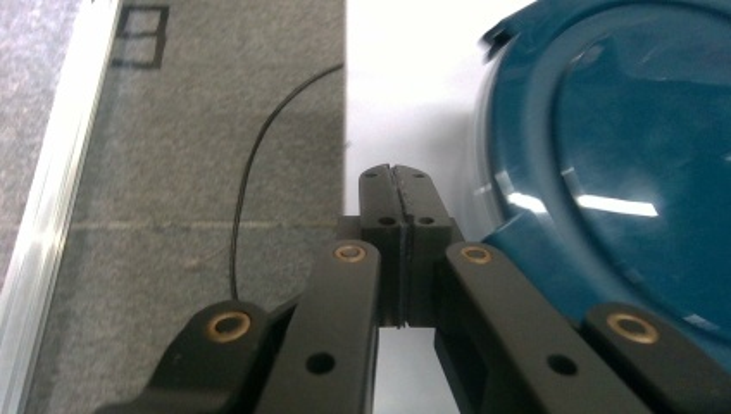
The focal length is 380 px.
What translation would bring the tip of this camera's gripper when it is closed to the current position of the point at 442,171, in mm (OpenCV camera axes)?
(32, -13, 73)

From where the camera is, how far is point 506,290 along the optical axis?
0.216 feet

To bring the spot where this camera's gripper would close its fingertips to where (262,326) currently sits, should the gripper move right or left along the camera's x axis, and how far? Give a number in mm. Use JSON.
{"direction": "left", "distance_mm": 21}

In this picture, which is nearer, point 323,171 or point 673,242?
point 673,242

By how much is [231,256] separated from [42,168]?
0.482m

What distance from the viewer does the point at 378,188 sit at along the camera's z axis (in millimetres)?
107

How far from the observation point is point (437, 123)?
18.9 cm

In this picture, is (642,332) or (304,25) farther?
(304,25)

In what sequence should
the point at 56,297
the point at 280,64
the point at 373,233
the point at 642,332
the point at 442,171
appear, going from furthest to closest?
the point at 280,64 > the point at 56,297 > the point at 442,171 > the point at 373,233 > the point at 642,332

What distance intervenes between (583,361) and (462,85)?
0.567 ft

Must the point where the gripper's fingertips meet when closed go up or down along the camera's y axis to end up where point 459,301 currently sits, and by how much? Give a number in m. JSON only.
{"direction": "down", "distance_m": 0.022}

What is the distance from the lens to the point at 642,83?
0.112 meters

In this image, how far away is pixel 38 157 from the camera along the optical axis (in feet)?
2.780

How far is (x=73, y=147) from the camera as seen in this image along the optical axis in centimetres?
86.4

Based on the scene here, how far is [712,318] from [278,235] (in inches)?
31.50

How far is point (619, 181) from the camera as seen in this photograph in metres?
0.101

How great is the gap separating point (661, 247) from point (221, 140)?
3.049 feet

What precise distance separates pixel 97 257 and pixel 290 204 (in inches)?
16.65

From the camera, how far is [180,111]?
916 mm

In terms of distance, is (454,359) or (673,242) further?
(673,242)

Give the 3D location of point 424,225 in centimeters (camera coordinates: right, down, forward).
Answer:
(1.3, 0.4, 8.4)

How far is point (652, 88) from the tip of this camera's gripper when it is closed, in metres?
0.087

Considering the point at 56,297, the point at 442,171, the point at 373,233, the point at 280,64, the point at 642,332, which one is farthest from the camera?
the point at 280,64

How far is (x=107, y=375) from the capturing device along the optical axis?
2.389ft

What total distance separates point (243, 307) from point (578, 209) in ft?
0.280

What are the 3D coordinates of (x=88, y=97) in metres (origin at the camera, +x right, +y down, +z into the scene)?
(-0.675, -0.268, 0.904)

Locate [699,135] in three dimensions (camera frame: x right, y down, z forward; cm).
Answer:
(9.4, -2.0, 10.5)
